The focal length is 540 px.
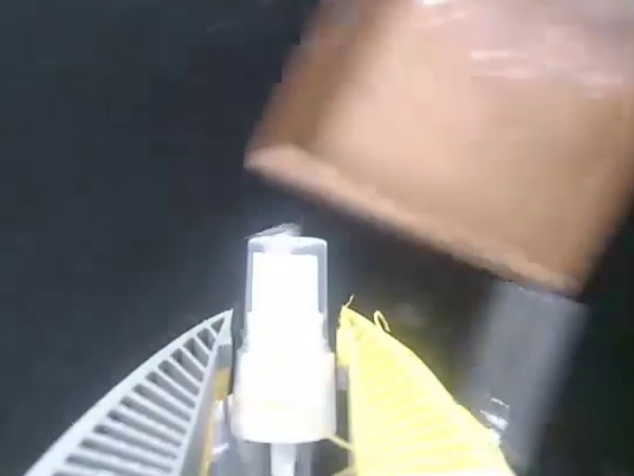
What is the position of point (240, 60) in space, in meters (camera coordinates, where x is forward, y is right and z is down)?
(0.302, -0.043, -0.099)

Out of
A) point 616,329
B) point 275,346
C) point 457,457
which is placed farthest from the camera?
point 616,329

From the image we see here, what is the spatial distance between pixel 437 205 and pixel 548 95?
0.08m

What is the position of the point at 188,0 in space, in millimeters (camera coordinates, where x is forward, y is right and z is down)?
(303, -72, -133)

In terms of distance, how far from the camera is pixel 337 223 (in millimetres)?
299

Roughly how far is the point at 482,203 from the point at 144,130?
0.633 ft

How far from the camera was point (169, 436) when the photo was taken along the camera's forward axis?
0.290ft

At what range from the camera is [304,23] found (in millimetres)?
300

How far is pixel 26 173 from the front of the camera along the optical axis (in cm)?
30.8

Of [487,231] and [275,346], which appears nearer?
[275,346]

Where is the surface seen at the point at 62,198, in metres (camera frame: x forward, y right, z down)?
(0.307, -0.146, -0.023)

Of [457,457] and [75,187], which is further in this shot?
[75,187]

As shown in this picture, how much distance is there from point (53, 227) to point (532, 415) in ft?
0.94

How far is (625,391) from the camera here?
0.29 metres

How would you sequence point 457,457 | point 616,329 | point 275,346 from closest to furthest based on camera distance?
point 457,457 → point 275,346 → point 616,329

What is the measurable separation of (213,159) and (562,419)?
23.8 cm

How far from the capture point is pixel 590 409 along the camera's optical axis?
29.0 cm

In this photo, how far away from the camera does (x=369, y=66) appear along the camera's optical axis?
0.978 feet

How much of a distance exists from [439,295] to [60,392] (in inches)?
8.69

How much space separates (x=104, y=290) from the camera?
0.994ft

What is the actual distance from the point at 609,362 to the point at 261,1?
272 mm

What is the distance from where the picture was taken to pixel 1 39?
0.31 metres
